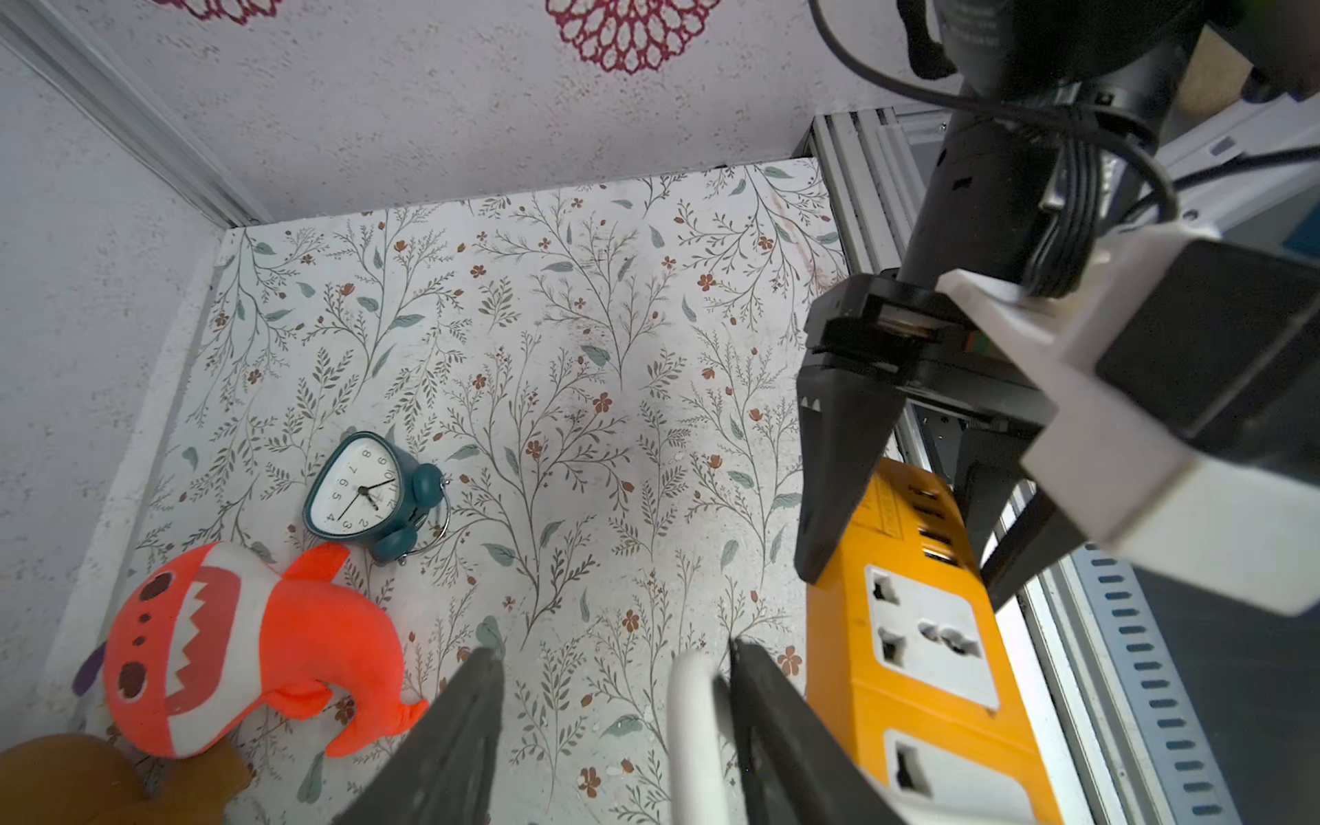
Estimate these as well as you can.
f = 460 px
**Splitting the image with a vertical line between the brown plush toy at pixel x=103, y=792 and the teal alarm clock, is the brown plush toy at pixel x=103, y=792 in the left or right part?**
left

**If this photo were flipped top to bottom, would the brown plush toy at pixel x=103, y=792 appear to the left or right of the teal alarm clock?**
left

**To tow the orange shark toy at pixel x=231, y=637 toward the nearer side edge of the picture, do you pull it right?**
no

